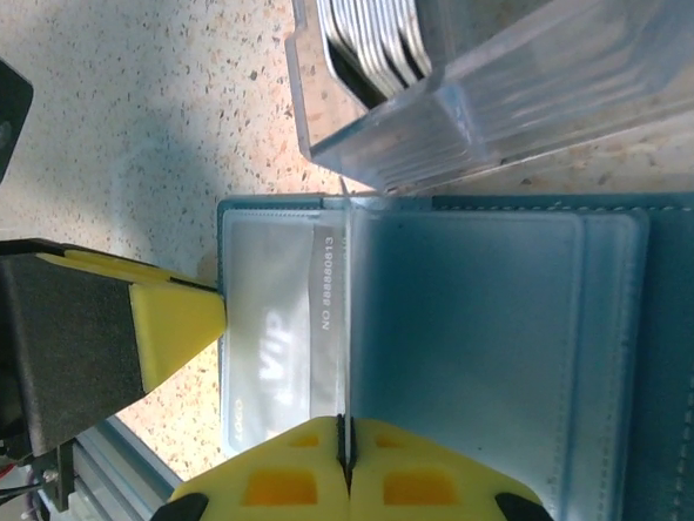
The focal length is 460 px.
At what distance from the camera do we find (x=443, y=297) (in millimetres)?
112

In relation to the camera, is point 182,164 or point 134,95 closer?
point 182,164

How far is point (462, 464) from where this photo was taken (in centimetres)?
7.0

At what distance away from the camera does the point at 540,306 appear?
0.313 feet

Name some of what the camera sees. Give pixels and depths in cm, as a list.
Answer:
- white VIP card [274,338]: 15.3 cm
- holder [494,338]: 10.3 cm

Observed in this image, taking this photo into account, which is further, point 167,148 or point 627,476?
point 167,148

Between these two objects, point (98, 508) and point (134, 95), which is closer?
point (134, 95)

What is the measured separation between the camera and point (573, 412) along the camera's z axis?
0.309 feet

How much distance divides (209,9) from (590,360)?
0.18m

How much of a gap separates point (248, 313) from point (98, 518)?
27.1cm

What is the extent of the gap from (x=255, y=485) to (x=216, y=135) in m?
0.15

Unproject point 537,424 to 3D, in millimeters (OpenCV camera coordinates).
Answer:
(41, 35, 97)

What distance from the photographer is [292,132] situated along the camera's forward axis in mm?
153

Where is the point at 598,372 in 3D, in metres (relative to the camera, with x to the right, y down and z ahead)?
(0.050, 0.022, 0.091)

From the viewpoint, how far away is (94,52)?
0.26 m

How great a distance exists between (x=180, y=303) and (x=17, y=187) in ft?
1.12

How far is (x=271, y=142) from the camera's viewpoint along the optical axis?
0.525ft

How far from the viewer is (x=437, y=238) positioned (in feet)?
0.37
